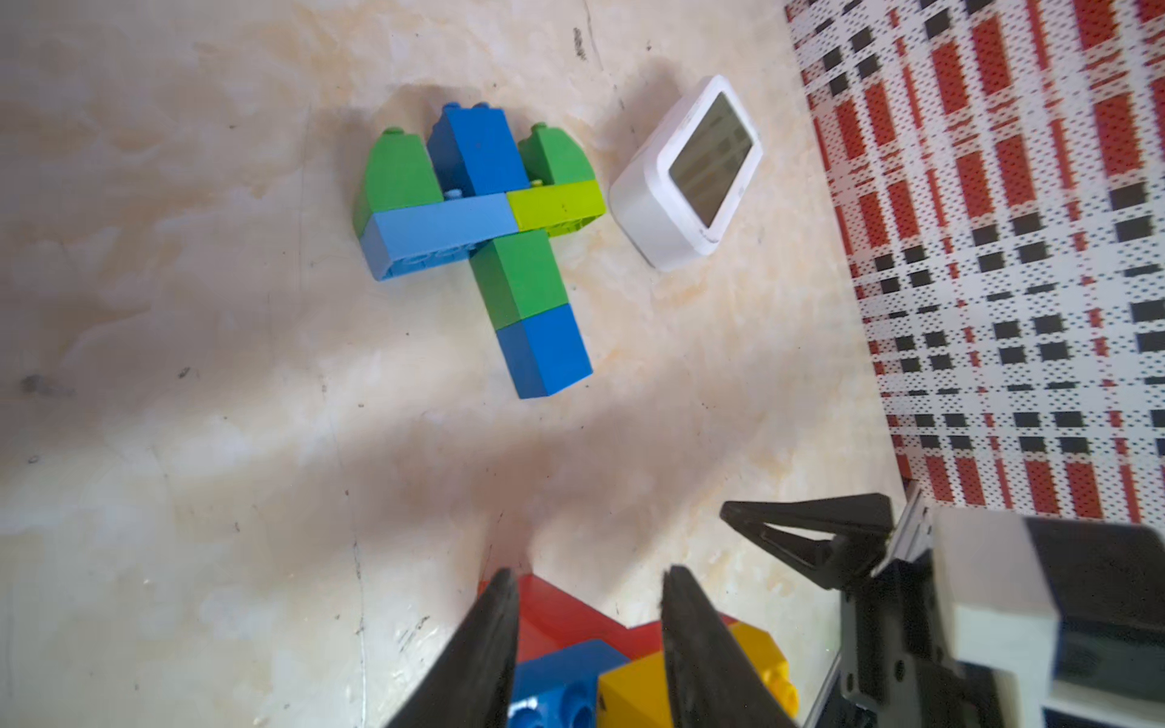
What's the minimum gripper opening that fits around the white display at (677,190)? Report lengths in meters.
about 0.079 meters
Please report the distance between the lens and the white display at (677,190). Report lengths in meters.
about 0.262 meters
